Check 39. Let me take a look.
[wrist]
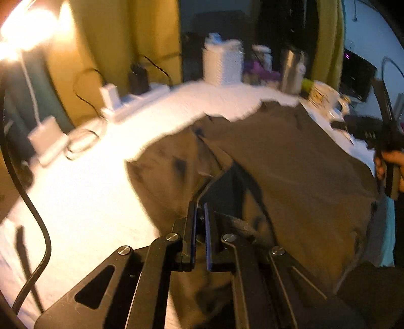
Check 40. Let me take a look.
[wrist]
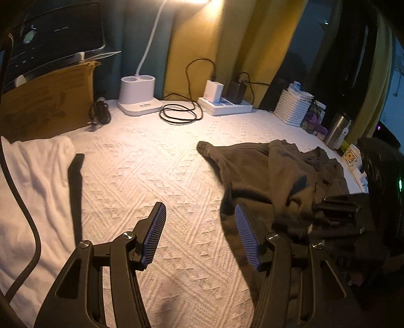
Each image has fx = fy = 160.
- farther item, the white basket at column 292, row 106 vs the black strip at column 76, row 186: the white basket
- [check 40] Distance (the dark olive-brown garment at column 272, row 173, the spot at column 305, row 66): 0.680m
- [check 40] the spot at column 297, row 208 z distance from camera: 0.173m
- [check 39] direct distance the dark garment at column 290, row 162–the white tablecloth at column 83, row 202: 0.314m
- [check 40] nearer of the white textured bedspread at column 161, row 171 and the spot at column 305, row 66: the white textured bedspread at column 161, row 171
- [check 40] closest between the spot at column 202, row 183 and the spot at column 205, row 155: the spot at column 202, row 183
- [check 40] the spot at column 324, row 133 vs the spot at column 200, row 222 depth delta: 0.353m
